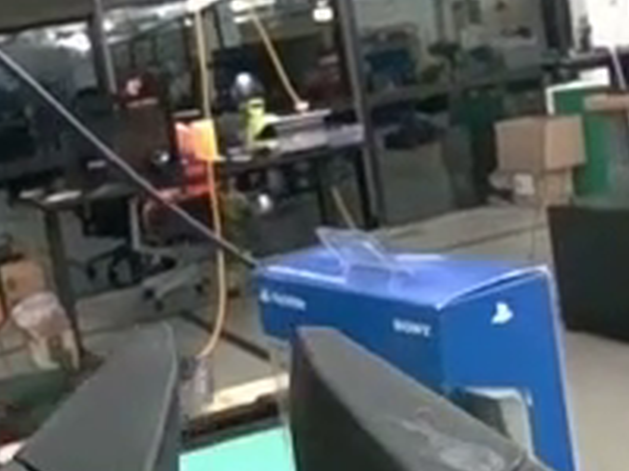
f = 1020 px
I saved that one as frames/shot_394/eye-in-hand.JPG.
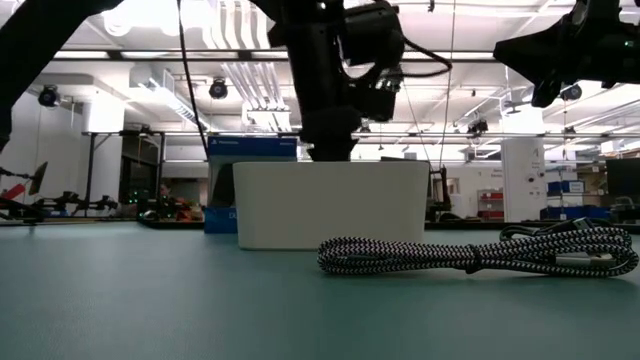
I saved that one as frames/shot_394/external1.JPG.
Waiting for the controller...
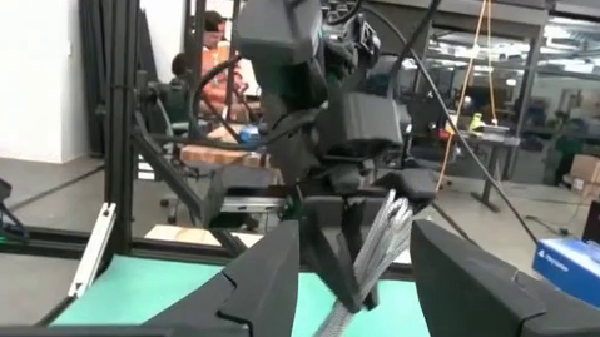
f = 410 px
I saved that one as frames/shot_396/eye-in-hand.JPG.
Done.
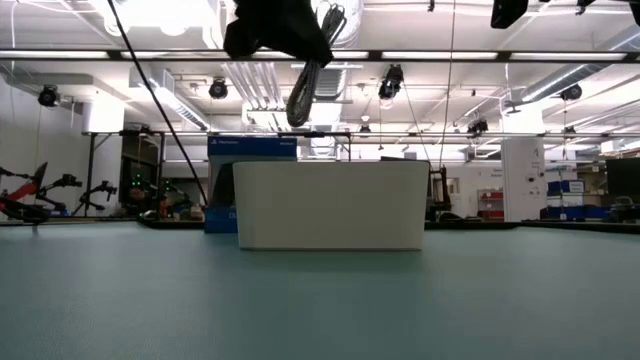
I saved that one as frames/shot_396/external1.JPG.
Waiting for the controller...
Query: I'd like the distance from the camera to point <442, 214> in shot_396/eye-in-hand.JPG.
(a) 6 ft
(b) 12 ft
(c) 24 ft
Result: b
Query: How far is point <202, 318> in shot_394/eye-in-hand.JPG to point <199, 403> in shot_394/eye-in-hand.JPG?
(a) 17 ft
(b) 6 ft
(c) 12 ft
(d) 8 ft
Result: c
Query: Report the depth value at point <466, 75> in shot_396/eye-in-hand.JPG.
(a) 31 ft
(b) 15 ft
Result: b
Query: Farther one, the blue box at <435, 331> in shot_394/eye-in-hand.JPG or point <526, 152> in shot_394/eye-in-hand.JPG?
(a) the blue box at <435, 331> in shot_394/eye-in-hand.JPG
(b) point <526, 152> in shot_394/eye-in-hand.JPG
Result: b
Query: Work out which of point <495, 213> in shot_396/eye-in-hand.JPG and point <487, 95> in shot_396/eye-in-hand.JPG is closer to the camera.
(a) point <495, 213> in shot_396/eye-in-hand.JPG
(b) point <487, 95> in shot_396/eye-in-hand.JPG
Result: a
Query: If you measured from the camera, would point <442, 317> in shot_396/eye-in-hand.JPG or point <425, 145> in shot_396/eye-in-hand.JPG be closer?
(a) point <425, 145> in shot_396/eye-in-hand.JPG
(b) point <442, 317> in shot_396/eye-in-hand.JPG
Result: b
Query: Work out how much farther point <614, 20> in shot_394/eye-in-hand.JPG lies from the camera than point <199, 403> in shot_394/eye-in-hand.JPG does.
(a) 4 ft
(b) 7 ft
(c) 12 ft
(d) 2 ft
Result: c
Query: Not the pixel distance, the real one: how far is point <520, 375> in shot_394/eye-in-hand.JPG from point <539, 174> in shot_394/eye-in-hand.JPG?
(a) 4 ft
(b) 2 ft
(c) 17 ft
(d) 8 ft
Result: c
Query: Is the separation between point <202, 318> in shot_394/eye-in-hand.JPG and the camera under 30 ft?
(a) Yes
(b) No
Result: a
